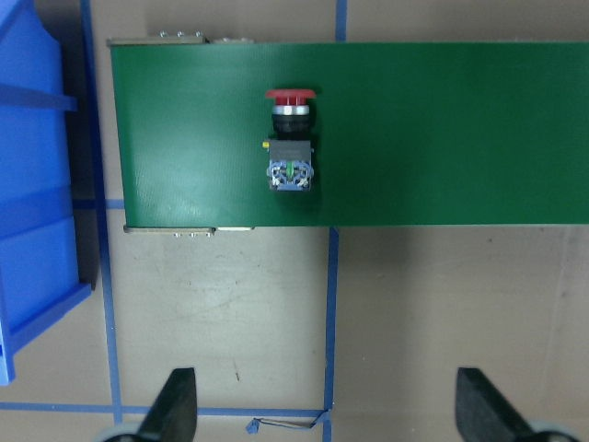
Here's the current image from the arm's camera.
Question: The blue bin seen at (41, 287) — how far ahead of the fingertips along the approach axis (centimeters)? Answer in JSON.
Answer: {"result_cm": 21.9}

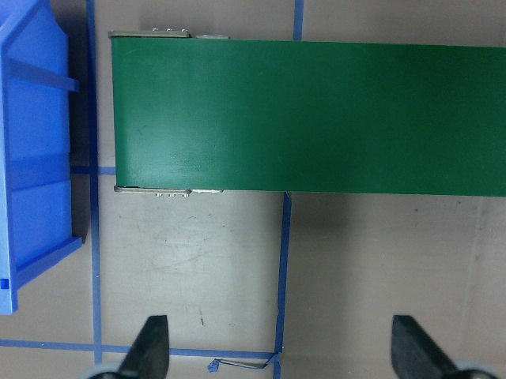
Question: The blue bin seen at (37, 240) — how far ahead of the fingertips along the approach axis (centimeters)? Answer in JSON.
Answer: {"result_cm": 22.1}

